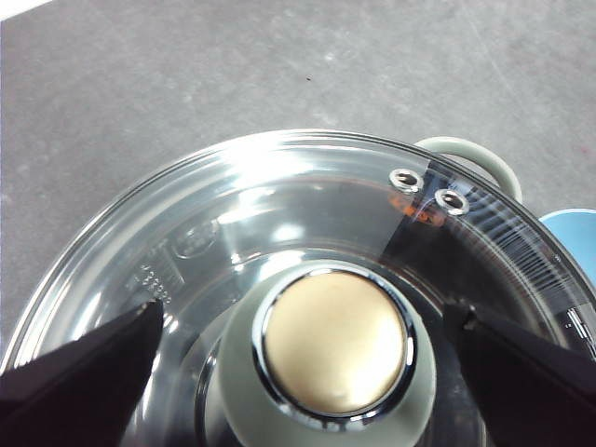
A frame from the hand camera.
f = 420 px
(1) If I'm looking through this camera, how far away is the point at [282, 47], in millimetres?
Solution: 455 millimetres
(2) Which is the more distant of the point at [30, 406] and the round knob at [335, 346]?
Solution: The round knob at [335, 346]
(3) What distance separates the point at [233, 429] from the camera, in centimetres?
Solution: 13.1 centimetres
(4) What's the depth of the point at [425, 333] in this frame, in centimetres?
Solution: 13.6 centimetres
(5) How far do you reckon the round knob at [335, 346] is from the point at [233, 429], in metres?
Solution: 0.046 metres
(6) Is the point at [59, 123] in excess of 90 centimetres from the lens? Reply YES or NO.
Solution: NO
